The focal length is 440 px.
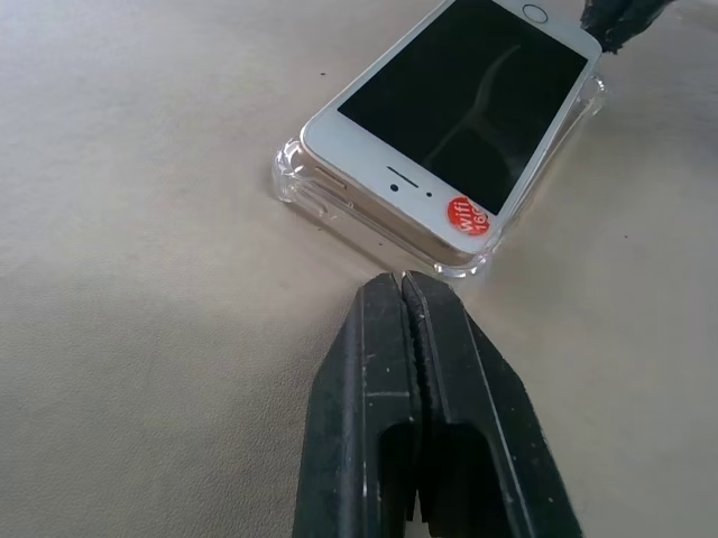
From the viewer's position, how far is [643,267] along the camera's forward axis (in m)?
0.126

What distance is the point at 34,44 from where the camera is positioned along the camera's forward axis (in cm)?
12.7

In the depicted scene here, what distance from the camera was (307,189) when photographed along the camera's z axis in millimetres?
113

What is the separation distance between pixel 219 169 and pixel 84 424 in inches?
2.56

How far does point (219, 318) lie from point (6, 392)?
39 mm

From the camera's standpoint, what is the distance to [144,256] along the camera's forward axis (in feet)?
0.320

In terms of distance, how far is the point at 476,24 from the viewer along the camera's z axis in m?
0.146

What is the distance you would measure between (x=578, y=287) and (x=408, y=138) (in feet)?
0.199

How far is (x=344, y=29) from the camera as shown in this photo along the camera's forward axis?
0.514 ft

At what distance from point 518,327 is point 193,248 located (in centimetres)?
7.9

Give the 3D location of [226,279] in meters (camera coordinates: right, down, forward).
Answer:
(-0.030, 0.002, 0.100)

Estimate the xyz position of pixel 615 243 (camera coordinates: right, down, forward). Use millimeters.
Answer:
(75, -8, 129)

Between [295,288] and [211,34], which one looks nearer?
[295,288]

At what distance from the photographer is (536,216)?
0.133 m

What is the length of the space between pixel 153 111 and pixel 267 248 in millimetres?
53

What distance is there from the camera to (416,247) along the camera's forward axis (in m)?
0.113

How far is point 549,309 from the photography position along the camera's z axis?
4.41 inches

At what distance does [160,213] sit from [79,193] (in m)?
0.019

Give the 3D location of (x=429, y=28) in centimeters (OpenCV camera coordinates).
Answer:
(2.2, -7.7, 13.9)

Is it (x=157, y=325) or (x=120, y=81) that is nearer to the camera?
(x=157, y=325)
